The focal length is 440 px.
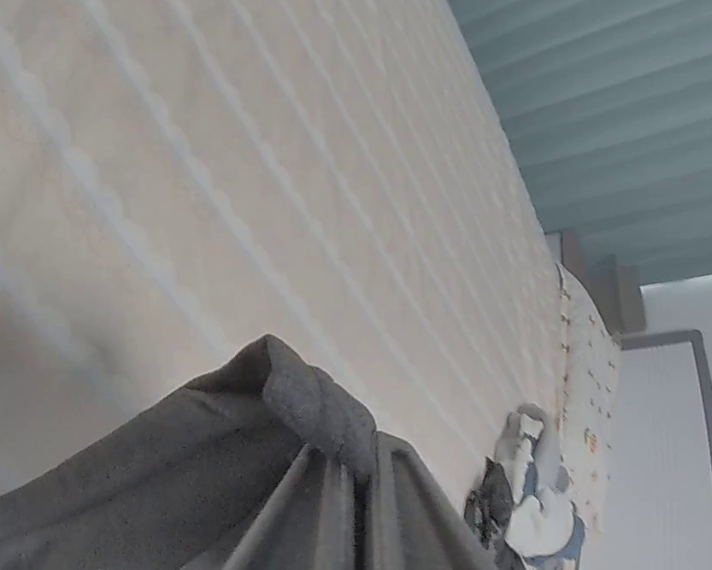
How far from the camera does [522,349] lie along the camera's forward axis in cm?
94.0

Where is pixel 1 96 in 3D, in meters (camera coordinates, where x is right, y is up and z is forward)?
(-0.203, 0.100, 0.195)

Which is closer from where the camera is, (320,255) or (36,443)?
(36,443)

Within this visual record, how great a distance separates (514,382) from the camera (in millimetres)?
871

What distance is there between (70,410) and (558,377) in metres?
1.170

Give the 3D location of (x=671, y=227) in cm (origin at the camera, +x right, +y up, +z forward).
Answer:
(124.6, 18.9, 151.9)

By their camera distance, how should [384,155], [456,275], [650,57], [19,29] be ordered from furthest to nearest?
[650,57] → [456,275] → [384,155] → [19,29]

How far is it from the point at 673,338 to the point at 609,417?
44.7 centimetres

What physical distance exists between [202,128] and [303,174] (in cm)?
12.1

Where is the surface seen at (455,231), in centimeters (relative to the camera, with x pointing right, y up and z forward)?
(16.3, 8.6, 71.5)

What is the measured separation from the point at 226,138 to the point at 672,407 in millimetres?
1573

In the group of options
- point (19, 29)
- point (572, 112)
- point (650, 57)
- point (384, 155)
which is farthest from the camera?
point (572, 112)

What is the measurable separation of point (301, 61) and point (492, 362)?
1.954 feet

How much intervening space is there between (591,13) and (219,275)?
139.7 cm

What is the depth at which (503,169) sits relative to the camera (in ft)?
3.457

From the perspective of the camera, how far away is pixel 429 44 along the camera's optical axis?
0.782m

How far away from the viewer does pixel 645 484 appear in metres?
1.161

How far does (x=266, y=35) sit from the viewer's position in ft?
1.278

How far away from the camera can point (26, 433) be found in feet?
0.656

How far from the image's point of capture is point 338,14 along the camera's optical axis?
1.665ft

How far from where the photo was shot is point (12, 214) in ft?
0.666

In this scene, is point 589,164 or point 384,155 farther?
point 589,164

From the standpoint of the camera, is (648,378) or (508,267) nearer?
(508,267)
